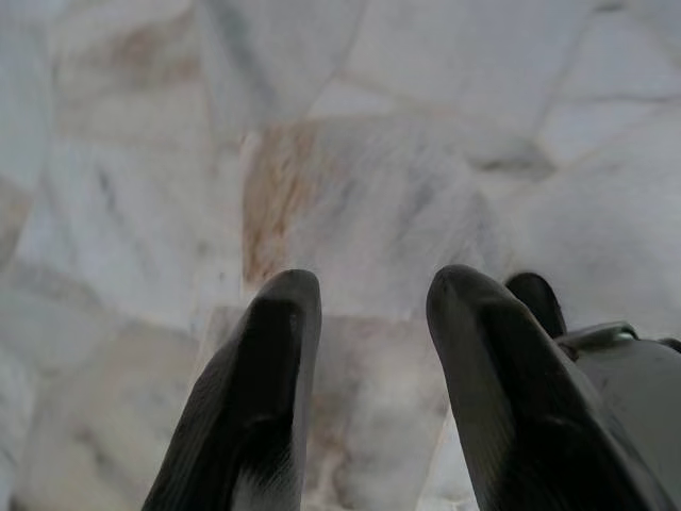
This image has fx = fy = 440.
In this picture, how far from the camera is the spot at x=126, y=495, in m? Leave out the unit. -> 0.870
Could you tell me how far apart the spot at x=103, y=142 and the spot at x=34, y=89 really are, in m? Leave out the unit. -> 0.209
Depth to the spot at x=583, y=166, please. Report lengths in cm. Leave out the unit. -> 61.8
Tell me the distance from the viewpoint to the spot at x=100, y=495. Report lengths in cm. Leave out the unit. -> 88.5
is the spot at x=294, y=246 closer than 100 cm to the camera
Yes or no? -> Yes.
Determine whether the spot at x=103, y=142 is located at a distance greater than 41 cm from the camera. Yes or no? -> Yes.
